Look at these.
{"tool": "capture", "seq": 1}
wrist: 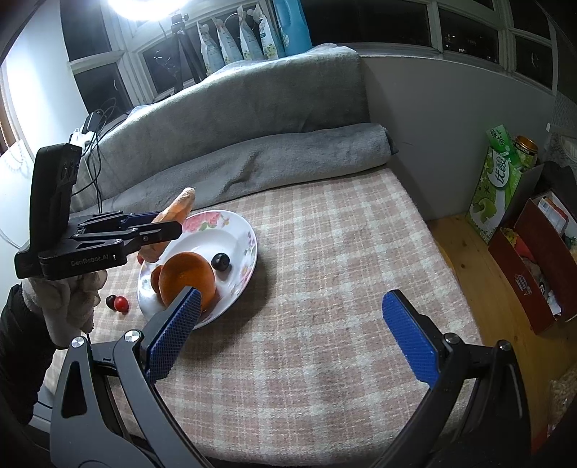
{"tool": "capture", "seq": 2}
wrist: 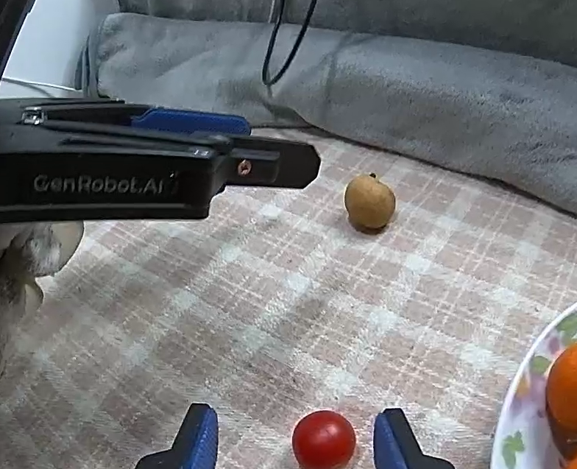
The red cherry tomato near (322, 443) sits 15.6 centimeters from the camera.
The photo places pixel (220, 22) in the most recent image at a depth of 37.1 centimeters.
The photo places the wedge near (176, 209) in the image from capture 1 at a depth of 19.6 centimeters.
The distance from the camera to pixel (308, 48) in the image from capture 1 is 46.3 centimeters.
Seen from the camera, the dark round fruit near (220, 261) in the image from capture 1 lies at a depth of 25.3 centimeters.
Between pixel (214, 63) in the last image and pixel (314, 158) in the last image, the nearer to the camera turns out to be pixel (314, 158) in the last image.
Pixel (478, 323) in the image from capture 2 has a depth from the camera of 20.2 centimeters.
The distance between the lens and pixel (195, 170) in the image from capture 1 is 35.9 centimeters.
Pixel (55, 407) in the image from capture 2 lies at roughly 20.2 centimeters from the camera.
